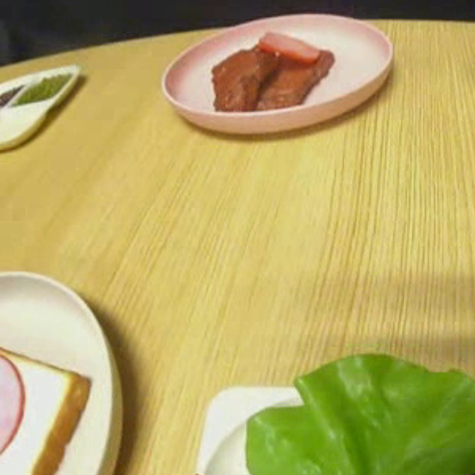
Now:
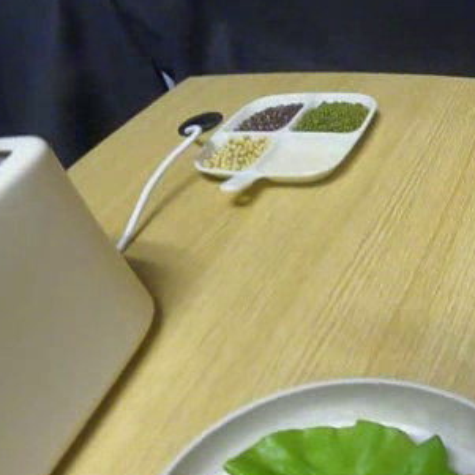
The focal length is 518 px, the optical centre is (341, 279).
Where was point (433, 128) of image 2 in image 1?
[123, 82]
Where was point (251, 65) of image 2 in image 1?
[24, 54]
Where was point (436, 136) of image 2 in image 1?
[123, 88]
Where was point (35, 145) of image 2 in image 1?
out of view
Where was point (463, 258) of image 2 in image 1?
[103, 181]
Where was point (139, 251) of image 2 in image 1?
out of view
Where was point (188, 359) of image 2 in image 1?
out of view
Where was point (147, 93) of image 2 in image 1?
out of view
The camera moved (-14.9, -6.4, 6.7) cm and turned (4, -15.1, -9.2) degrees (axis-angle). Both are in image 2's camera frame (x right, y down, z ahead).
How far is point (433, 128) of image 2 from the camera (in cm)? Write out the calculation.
Same point in image 1: (123, 82)
Lens distortion: too large to triangulate
Depth by eye ~ 46.7 cm
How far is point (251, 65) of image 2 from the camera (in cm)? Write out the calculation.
Same point in image 1: (24, 54)
Lens distortion: too large to triangulate
Depth by eye ~ 85.0 cm
